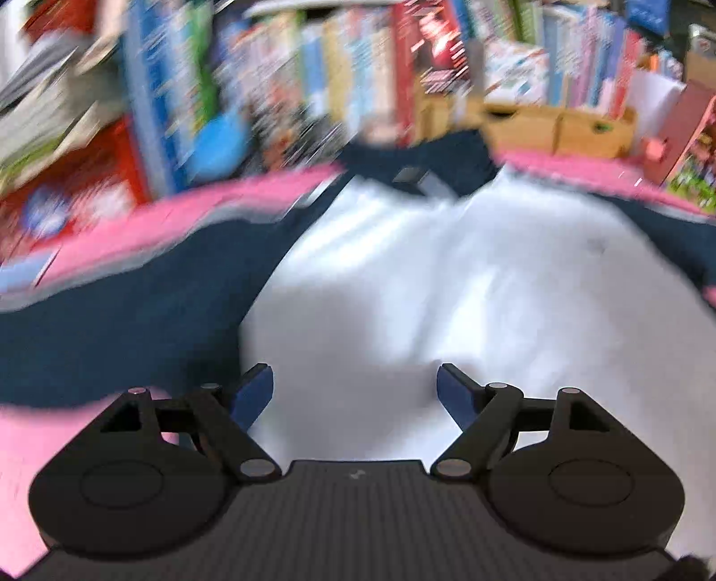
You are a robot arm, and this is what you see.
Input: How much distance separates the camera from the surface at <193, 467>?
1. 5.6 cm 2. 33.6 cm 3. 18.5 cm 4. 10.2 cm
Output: 1
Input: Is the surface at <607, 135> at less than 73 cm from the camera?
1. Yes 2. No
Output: 1
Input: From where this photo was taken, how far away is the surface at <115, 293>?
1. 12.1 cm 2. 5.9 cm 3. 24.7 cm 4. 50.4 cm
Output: 3
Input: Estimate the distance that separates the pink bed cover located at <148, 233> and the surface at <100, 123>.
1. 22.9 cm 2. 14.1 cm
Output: 2
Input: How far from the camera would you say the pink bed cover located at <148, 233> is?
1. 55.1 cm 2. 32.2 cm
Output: 2
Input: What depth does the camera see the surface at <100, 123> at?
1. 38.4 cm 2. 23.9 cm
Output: 2
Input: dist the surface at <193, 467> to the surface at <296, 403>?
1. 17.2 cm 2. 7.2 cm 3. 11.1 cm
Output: 3
